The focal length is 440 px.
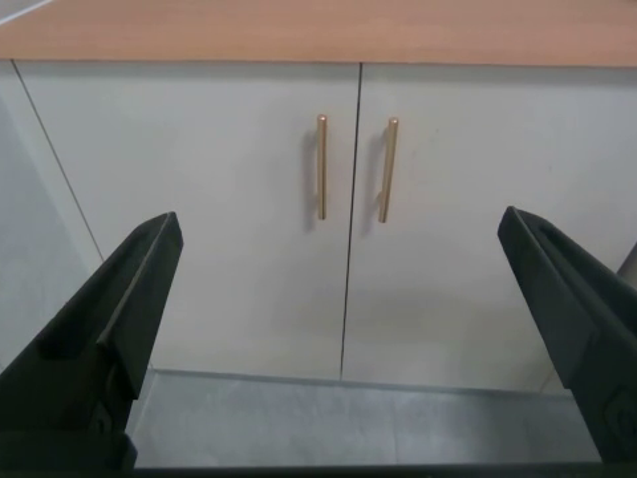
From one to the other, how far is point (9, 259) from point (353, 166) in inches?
17.30

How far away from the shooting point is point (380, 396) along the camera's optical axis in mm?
939

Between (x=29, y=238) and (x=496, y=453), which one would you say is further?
(x=496, y=453)

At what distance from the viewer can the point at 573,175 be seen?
0.508 m

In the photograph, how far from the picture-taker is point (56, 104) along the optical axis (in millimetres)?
488

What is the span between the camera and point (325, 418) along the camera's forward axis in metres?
0.906

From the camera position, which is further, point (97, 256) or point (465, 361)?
point (465, 361)

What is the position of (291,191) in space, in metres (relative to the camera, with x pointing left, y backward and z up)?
(0.037, -0.551, 0.059)

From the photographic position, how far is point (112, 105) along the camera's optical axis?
484 mm

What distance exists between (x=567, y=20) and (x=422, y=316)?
451mm

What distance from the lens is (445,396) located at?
36.92 inches

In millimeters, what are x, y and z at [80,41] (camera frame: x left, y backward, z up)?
(249, -440, 205)

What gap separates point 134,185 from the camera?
1.831 feet

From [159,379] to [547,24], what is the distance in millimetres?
965

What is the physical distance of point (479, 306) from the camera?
67.8cm

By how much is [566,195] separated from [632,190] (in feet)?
0.242

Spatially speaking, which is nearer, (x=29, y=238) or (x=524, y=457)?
(x=29, y=238)
